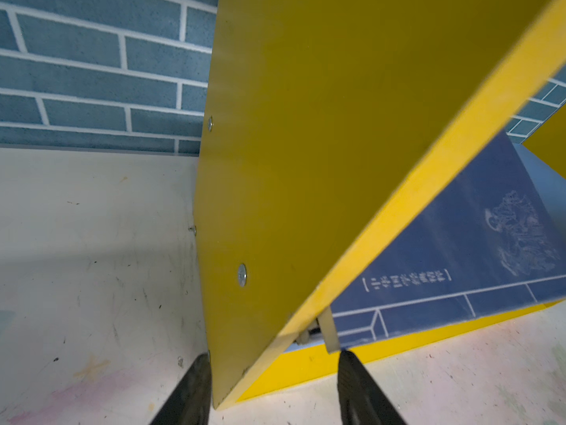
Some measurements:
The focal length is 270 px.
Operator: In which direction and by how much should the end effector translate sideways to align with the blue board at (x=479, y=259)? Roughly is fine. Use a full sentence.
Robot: Laterally, the blue board at (x=479, y=259) lies away from the gripper tips by 10 cm right.
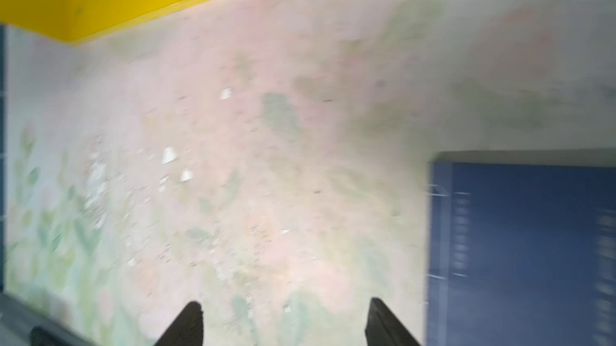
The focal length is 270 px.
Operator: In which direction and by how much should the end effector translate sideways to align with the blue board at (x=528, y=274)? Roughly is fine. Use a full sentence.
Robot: Laterally, the blue board at (x=528, y=274) lies away from the gripper tips by 14 cm right.
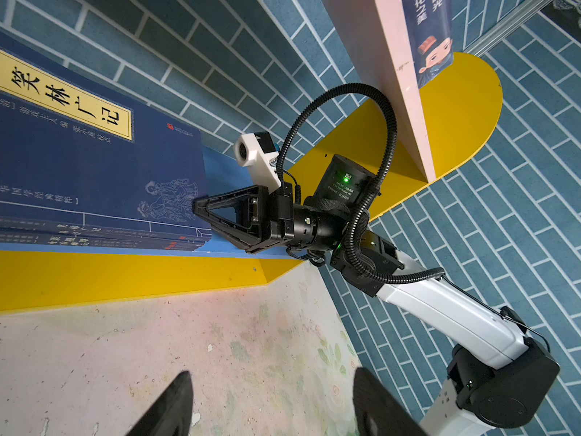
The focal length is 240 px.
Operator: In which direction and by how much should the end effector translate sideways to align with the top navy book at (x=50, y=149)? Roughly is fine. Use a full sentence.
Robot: Laterally, the top navy book at (x=50, y=149) lies away from the gripper tips by 16 cm left.
